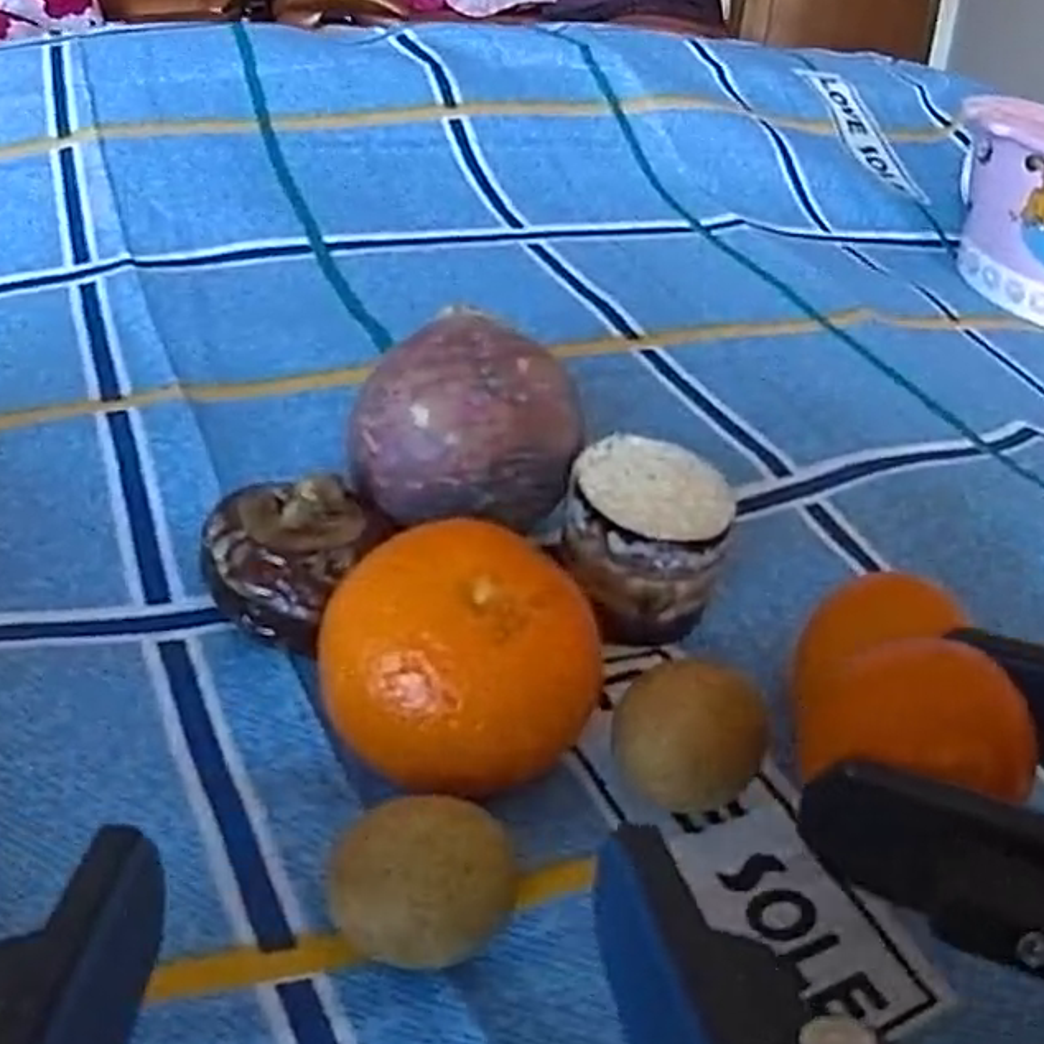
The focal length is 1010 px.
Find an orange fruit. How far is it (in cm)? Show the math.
Location: (456, 652)
Opposite edges: (355, 567), (562, 755)
Apparent span = √((562 − 355)² + (755 − 567)²) = 280 px
True span ≈ 4.4 cm
Depth = focal length × true span / apparent span = 1010 × 4.4 / 280 = 15.9 cm
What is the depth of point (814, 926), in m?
0.148
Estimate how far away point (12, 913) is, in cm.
14.2
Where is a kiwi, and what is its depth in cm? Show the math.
Location: (420, 868)
Opposite edges: (330, 883), (516, 883)
Apparent span = 516 − 330 = 186 px
True span ≈ 2.7 cm
Depth = focal length × true span / apparent span = 1010 × 2.7 / 186 = 14.7 cm
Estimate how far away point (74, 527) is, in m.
0.215
